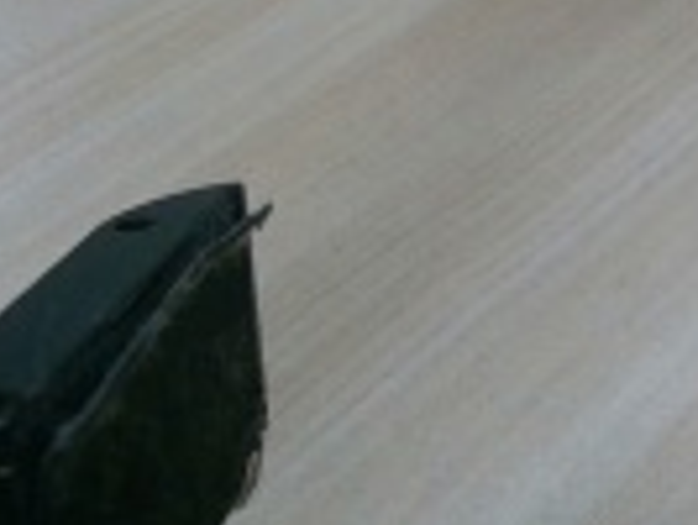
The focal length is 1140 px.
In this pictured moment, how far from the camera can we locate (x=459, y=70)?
0.187 meters

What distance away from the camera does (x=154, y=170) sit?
0.185 metres

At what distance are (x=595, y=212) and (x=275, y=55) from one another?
6.3cm

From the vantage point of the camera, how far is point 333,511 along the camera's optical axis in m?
0.146

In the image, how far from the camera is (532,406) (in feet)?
0.491

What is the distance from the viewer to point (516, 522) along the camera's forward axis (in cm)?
14.1

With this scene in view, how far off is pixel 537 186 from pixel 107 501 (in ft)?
0.345

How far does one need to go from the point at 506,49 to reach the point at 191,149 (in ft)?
0.173

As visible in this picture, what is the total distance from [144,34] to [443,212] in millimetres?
67

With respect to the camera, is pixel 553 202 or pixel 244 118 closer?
pixel 553 202

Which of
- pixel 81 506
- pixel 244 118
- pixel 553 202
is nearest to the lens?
pixel 81 506

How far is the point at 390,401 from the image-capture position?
0.505 feet

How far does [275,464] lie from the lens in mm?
152

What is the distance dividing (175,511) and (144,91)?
0.119 meters

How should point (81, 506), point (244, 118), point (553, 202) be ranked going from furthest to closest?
point (244, 118), point (553, 202), point (81, 506)

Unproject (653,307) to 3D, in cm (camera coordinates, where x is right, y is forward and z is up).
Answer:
(4.2, 15.5, -0.6)

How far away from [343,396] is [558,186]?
4.5cm

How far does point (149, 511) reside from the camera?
0.274 feet

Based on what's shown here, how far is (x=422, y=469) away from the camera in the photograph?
147 millimetres

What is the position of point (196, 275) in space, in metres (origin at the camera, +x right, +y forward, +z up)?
(-0.011, 0.091, -0.001)

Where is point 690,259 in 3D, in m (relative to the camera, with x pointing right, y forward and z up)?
(0.049, 0.158, 0.000)

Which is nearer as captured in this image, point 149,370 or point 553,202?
point 149,370
